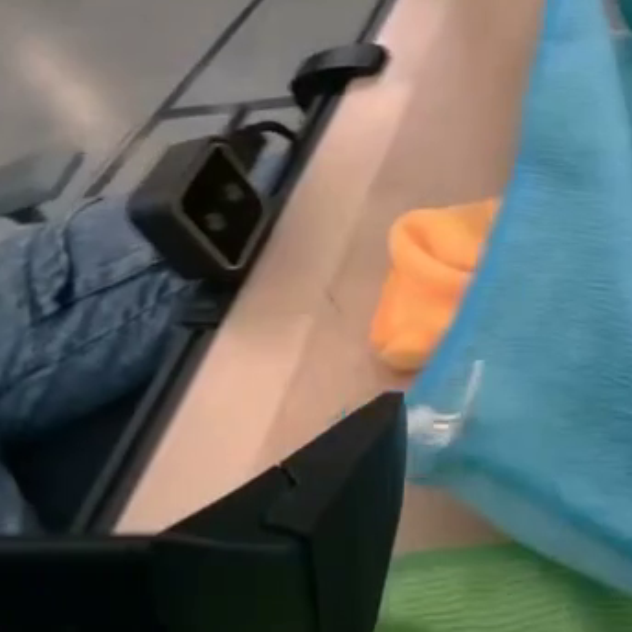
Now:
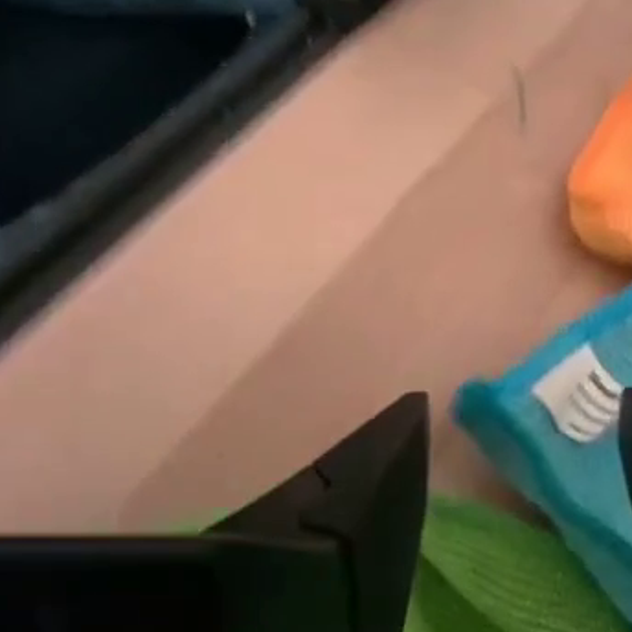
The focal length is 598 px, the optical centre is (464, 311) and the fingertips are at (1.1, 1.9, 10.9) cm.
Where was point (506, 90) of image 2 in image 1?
[323, 305]
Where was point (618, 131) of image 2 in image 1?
[396, 290]
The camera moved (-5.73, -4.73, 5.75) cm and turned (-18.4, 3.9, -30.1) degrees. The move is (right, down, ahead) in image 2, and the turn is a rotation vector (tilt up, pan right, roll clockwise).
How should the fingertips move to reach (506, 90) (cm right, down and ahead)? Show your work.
Same point in image 1: (323, 305)
Lens distortion: small
Corrected for the turn = (323, 305) rotated by (18.4, -3.9, 30.1) degrees = (345, 22)
Disparity in x = 345 - 506 = -161 px
Pixels from centre = 345 - 464 = -119 px
Depth = (focal length * move right - pixels from centre * move ahead) / disparity = (598 * (-5.73) - (-119) * 5.75) / (-161) = (-3426.54 - (-684.25)) / (-161) = -2742.29 / (-161) = 17.0 cm
Right of the camera = (x - centre x) * depth / focal length = (506 - 464) * 17.0 / 598 = 1.2 cm
Down from the camera = (y - centre y) * depth / focal length = (90 - 311) * 17.0 / 598 = -6.3 cm
Offset = (right, down, depth) - fingertips = (1.2, -6.3, 17.0) - (1.1, 1.9, 10.9) = (0.1, -8.2, 6.1) cm
Is that point where the fingertips would close? no
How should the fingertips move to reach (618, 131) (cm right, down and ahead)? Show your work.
Same point in image 1: (396, 290)
Lens distortion: small
Corrected for the turn = (396, 290) rotated by (18.4, -3.9, 30.1) degrees = (423, 50)
Disparity in x = 423 - 618 = -195 px
Pixels from centre = 423 - 464 = -41 px
Depth = (focal length * move right - pixels from centre * move ahead) / disparity = (598 * (-5.73) - (-41) * 5.75) / (-195) = (-3426.54 - (-235.75)) / (-195) = -3190.79 / (-195) = 16.4 cm
Right of the camera = (x - centre x) * depth / focal length = (618 - 464) * 16.4 / 598 = 4.2 cm
Down from the camera = (y - centre y) * depth / focal length = (131 - 311) * 16.4 / 598 = -4.9 cm
Offset = (right, down, depth) - fingertips = (4.2, -4.9, 16.4) - (1.1, 1.9, 10.9) = (3.1, -6.8, 5.5) cm
Is that point where the fingertips would close? no
